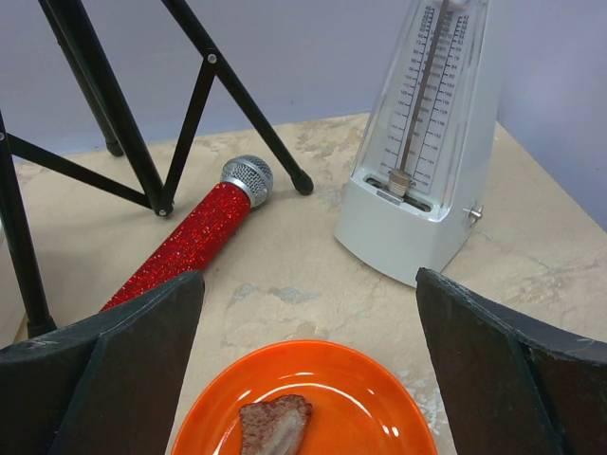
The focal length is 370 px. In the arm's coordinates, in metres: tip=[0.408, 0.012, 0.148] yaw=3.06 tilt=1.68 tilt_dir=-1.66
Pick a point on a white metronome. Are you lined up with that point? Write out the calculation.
White metronome: at (412, 209)
Where the gripper would land, going straight down: (324, 404)
Error right in the picture ≈ 0.068 m
Error up in the picture ≈ 0.106 m
Picture right, in the arm's axes = (cos(yaw), sin(yaw)) = (cos(3.06), sin(3.06)) = (-0.997, 0.082)
Picture up, in the arm's axes = (-sin(yaw), cos(yaw)) = (-0.082, -0.997)
Move = error right × picture right + error up × picture up = 0.068 × (-0.997, 0.082) + 0.106 × (-0.082, -0.997) = (-0.076, -0.100) m
Target = tip + move = (0.408, 0.012) + (-0.076, -0.100) = (0.332, -0.088) m
Distance to move = √((-0.076)² + (-0.100)²) = 0.126 m
Lined up (within 0.02 m)? 0.126 ≥ 0.02, so no
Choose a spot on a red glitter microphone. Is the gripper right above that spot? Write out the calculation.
Red glitter microphone: at (188, 250)
Where the gripper would land, going straight down: (324, 404)
Error right in the picture ≈ -0.103 m
Error up in the picture ≈ 0.107 m
Picture right, in the arm's axes = (cos(yaw), sin(yaw)) = (cos(3.06), sin(3.06)) = (-0.997, 0.082)
Picture up, in the arm's axes = (-sin(yaw), cos(yaw)) = (-0.082, -0.997)
Move = error right × picture right + error up × picture up = -0.103 × (-0.997, 0.082) + 0.107 × (-0.082, -0.997) = (0.094, -0.115) m
Target = tip + move = (0.408, 0.012) + (0.094, -0.115) = (0.502, -0.103) m
Distance to move = √(0.094² + (-0.115)²) = 0.149 m
Lined up (within 0.02 m)? 0.149 ≥ 0.02, so no
